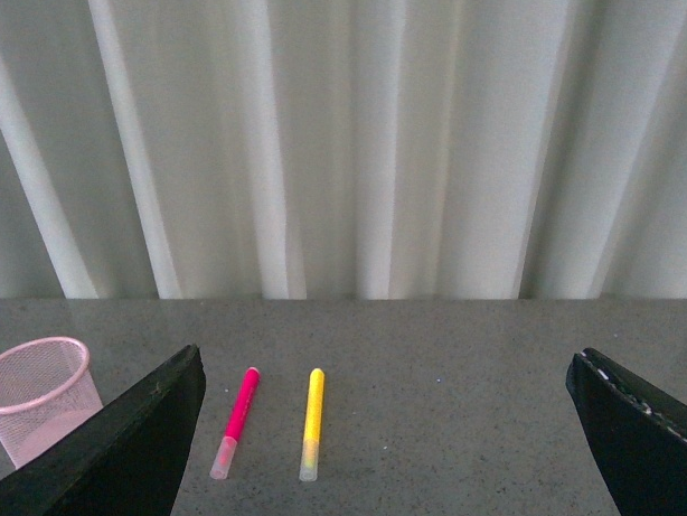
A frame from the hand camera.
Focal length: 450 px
Q1. Determine the distance from point (139, 460) to point (495, 385). [cm] Number only.
A1. 47.6

Q2. Which is closer: point (495, 385), point (579, 149)?
A2. point (495, 385)

Q3. Point (196, 31) from point (466, 273), distance, in cm? Number only.
A3. 47.5

Q4. From point (544, 140), how far is point (116, 195), in cm? Number only.
A4. 57.6

